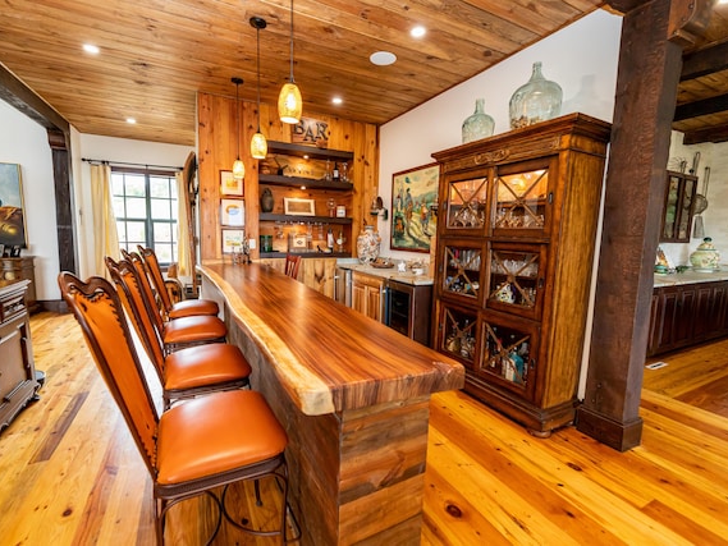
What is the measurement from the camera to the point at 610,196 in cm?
208

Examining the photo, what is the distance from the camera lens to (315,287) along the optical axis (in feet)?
15.3

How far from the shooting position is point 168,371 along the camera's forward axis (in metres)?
1.55

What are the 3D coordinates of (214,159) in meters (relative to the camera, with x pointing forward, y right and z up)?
(3.84, -1.78, 1.35)

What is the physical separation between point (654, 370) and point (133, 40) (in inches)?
223

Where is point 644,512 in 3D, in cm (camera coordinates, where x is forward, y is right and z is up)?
(158, 132, -113)

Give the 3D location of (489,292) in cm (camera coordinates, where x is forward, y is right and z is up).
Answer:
(253, 95, -15)

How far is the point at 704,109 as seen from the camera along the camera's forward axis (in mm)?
3698

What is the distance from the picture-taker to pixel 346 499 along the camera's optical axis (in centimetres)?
95

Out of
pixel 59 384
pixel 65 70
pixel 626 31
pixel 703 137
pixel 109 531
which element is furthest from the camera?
pixel 703 137

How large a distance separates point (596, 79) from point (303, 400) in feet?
9.21

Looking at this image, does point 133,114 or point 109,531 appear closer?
point 109,531

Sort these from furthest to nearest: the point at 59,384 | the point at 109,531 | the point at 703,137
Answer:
the point at 703,137 → the point at 59,384 → the point at 109,531

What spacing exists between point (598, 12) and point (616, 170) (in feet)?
3.76

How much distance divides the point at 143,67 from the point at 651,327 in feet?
18.8

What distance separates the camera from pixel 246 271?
9.47ft

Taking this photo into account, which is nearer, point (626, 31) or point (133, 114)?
point (626, 31)

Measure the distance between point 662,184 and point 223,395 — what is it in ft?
8.38

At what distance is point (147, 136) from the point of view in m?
5.76

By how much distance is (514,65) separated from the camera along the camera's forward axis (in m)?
2.85

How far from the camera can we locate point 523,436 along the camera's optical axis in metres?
2.17

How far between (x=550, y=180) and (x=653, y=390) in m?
2.21

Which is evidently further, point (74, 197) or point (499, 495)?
point (74, 197)
